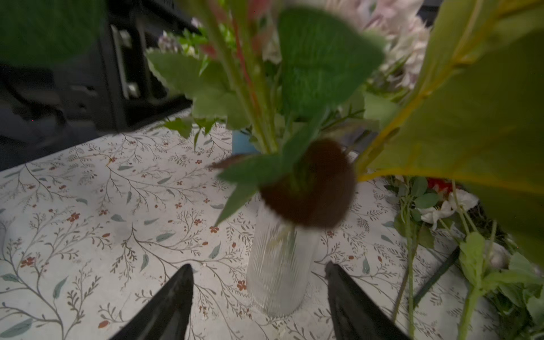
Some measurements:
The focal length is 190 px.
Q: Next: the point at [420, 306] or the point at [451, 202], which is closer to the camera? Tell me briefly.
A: The closer one is the point at [420, 306].
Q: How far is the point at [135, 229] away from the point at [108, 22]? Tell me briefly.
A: About 343 millimeters apart.
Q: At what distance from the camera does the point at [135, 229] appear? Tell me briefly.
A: The point at [135, 229] sits about 337 millimeters away.
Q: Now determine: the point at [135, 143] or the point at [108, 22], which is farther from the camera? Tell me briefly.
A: The point at [135, 143] is deeper.
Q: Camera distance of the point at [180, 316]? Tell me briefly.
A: The depth is 67 millimeters.
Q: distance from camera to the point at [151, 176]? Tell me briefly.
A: I'd say 436 millimeters.
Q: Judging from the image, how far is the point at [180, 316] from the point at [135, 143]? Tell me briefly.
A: approx 570 millimeters
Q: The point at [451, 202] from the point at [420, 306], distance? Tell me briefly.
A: 194 millimeters or so.
